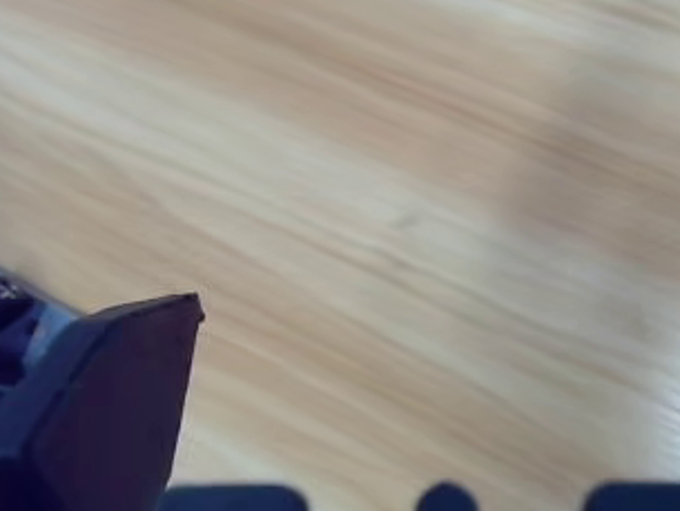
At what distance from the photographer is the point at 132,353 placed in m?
0.10

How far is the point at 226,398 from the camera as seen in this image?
344 mm

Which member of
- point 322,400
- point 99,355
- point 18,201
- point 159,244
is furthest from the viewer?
point 18,201

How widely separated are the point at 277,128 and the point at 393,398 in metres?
0.15

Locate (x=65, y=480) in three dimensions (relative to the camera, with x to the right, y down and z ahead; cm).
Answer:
(-3.1, 2.6, 7.9)

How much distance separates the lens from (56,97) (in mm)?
411

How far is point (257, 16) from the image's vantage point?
36.3 cm

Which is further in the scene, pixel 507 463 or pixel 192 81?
pixel 192 81

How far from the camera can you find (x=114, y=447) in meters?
0.09

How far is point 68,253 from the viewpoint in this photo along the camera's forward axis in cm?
39.5

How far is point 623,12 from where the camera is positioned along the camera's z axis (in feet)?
0.94

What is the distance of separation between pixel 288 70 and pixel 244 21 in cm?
3.8

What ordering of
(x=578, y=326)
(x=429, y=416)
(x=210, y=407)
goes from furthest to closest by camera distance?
1. (x=210, y=407)
2. (x=429, y=416)
3. (x=578, y=326)

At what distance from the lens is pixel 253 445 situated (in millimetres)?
334

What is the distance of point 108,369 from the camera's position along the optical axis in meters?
0.09

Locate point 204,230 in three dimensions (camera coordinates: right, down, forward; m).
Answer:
(-0.069, -0.012, 0.361)

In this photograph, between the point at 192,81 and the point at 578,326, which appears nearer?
the point at 578,326

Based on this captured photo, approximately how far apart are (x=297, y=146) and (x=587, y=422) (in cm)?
19.4

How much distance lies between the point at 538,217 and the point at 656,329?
0.234 feet

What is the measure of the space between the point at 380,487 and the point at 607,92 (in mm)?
207

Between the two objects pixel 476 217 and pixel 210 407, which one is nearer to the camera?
pixel 476 217

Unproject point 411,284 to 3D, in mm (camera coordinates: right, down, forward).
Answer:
(33, 14, 312)

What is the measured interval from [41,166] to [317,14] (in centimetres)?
18.1
